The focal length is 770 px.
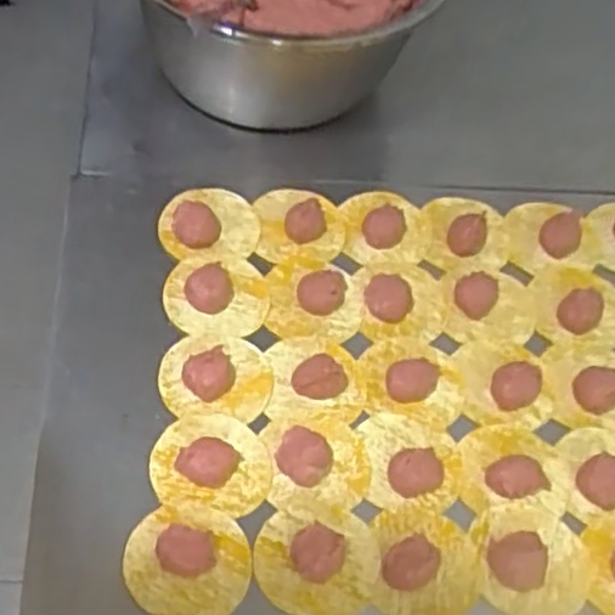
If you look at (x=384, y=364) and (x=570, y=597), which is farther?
(x=384, y=364)

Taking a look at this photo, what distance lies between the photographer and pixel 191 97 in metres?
0.744

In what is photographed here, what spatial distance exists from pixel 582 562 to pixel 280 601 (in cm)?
21.0

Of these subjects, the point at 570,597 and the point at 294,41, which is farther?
the point at 294,41

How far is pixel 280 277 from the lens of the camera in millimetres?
643

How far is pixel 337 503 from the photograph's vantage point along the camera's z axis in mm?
529

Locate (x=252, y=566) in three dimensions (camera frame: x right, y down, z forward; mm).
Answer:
(-35, 171, 493)

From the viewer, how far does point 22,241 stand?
1685mm

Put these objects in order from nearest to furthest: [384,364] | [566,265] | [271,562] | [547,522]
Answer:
1. [271,562]
2. [547,522]
3. [384,364]
4. [566,265]

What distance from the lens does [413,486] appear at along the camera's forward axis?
1.779ft

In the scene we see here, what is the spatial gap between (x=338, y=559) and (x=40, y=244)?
1.374 metres

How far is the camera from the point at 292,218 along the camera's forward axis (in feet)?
2.168

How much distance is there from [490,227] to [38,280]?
1154 mm

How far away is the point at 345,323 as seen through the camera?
24.59 inches

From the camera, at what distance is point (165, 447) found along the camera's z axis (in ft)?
1.752

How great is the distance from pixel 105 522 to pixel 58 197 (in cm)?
140.0

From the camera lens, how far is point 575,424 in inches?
23.81

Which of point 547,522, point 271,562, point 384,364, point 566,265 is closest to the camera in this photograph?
point 271,562

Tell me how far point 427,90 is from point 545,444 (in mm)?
347

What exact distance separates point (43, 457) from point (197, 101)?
374 mm

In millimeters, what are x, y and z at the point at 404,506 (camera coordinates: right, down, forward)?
(66, 138, 538)

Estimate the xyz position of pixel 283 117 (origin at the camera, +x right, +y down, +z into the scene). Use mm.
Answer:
(-25, -159, 721)

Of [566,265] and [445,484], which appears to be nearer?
[445,484]
